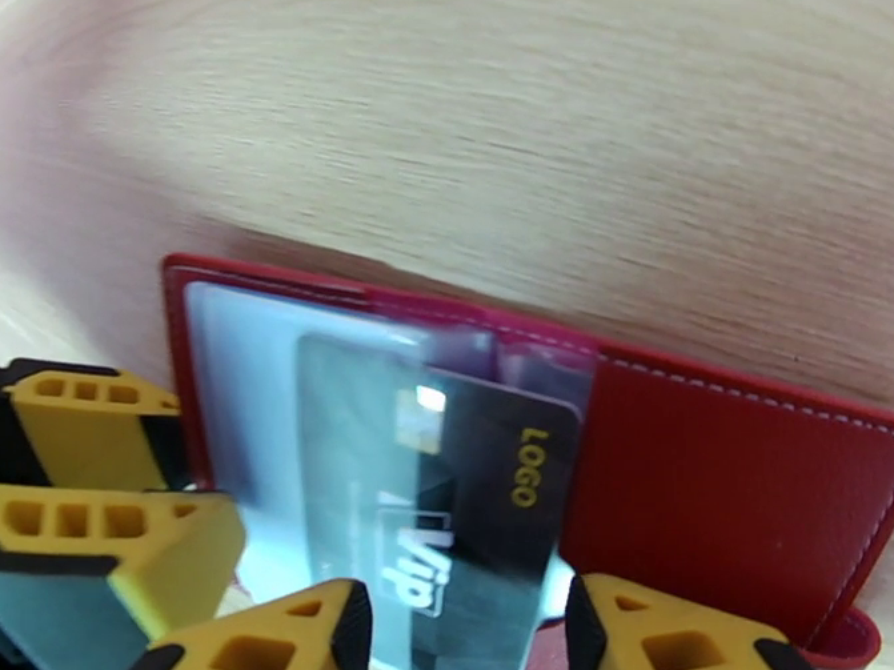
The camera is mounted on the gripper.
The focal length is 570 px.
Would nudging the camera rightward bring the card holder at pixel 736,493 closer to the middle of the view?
yes

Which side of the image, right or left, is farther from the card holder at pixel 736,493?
left

